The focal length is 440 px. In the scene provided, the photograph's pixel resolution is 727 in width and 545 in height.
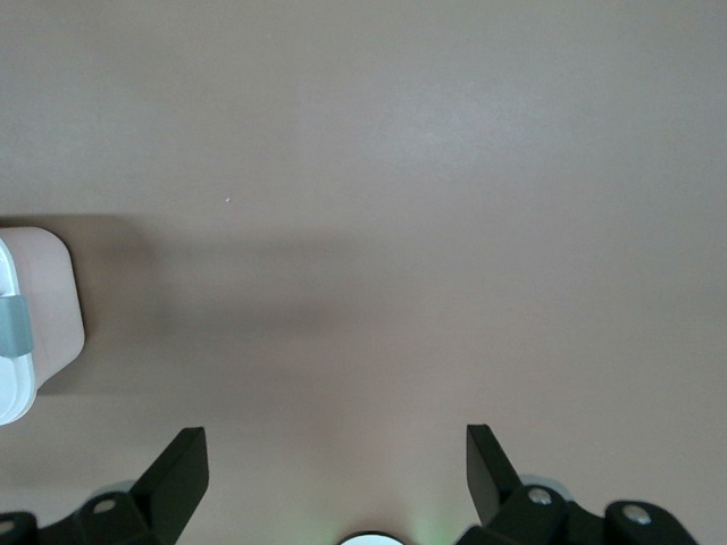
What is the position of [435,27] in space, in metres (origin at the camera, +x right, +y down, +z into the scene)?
(0.083, -0.295, 0.522)

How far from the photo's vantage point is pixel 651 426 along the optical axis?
2.075 feet

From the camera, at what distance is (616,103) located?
53.6 centimetres

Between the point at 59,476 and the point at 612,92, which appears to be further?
the point at 59,476

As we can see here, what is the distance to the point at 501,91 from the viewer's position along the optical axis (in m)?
0.536

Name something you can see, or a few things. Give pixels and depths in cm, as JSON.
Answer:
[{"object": "box", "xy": [40, 328], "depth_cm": 50.7}]

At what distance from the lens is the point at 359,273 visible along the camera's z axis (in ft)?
1.943

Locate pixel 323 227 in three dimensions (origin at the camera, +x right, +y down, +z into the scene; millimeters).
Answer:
(-57, -61, 579)

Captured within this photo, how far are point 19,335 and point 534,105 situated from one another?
0.645 metres

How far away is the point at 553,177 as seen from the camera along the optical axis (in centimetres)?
55.8

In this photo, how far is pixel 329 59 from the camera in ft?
1.749

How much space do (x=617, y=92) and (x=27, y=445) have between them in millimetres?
965

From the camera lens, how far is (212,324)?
0.614 m

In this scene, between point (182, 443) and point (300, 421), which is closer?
point (182, 443)

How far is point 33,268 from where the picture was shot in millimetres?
503

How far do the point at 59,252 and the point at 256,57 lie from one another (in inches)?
14.05

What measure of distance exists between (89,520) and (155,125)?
0.558 m

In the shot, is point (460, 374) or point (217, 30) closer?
point (217, 30)
